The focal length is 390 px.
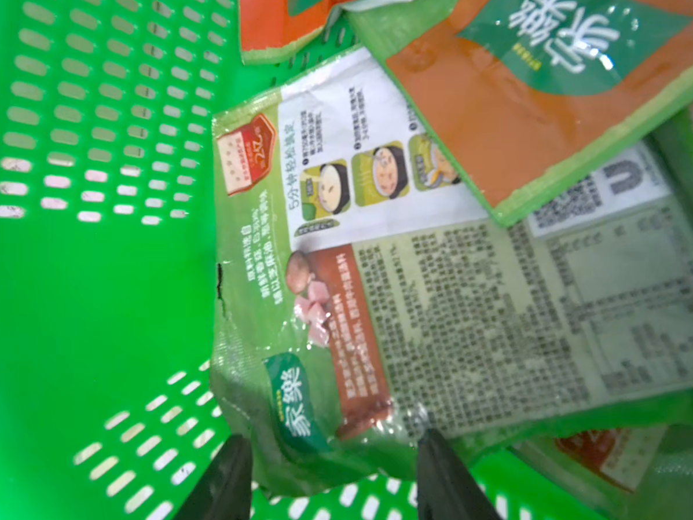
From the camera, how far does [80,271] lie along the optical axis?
0.450 feet

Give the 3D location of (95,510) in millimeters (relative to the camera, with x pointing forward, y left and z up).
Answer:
(112, 72, -66)

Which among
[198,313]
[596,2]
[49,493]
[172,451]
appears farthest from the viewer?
[198,313]

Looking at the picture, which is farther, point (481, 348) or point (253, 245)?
point (253, 245)

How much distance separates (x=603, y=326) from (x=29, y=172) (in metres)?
0.168

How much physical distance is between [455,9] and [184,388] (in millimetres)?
152

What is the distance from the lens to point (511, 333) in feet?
0.341

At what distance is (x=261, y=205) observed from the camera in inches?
5.29

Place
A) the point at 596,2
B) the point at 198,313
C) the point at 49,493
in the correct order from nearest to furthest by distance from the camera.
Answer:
the point at 596,2, the point at 49,493, the point at 198,313

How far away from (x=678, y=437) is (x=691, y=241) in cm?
4.6

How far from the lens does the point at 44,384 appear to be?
0.124 metres

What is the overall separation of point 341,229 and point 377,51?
52 mm

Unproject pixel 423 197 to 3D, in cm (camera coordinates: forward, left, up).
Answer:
(11.3, -2.2, 1.7)

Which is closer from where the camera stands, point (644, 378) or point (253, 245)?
point (644, 378)

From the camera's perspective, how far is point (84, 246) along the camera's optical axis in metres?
0.137

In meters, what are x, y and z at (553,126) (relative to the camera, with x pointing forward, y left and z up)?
(0.094, -0.050, 0.030)

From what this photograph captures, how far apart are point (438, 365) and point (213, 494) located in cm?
6.0

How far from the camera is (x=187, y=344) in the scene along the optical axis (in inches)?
6.40

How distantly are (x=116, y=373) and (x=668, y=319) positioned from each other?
16.7 cm

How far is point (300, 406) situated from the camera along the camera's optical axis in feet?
0.391

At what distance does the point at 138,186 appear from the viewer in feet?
0.481

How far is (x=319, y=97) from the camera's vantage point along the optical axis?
12.9 cm
